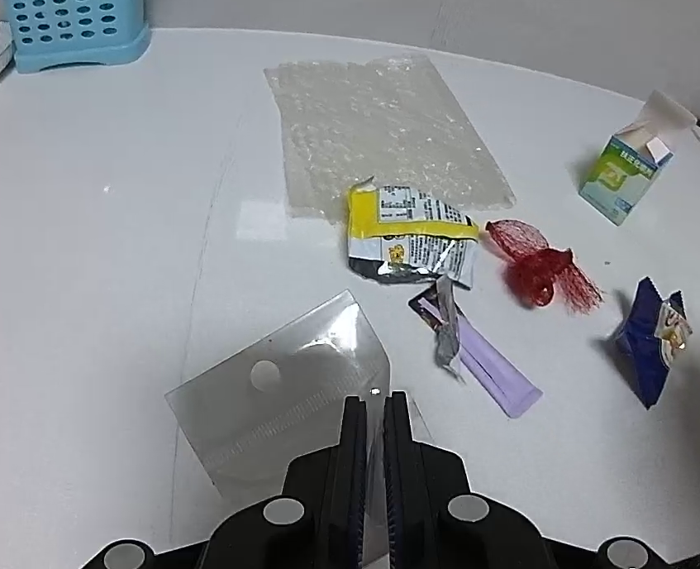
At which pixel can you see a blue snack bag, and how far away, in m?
(654, 338), 0.292 m

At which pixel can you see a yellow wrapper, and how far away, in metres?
(410, 239), 0.335 metres

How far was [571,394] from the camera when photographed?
30.8 cm

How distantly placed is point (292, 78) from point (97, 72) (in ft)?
0.68

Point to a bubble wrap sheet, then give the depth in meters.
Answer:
[385,136], 0.423 meters

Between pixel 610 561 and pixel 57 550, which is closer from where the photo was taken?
pixel 610 561

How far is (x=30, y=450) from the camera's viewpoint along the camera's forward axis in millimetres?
237

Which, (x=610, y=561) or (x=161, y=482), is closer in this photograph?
(x=610, y=561)

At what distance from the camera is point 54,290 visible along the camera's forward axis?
0.980 feet

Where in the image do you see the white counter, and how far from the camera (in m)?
[46,247], 0.318 m

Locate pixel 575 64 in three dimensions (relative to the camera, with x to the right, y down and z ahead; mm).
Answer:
(279, -277, 550)

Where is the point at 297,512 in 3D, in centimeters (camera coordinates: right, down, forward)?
(-0.8, 3.5, 7.3)

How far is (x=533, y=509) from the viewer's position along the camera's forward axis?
26.0 cm

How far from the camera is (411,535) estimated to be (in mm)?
70

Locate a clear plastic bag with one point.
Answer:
(278, 396)

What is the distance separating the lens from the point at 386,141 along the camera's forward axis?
0.42 metres

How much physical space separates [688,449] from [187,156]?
1.456 feet

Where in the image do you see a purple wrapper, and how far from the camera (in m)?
(484, 363), 0.309 m

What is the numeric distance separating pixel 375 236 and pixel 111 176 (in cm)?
21.3

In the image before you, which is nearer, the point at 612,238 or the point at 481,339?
the point at 481,339

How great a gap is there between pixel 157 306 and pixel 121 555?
26.0 centimetres

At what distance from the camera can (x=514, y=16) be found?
503mm

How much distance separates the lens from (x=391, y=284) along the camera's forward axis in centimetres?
33.9
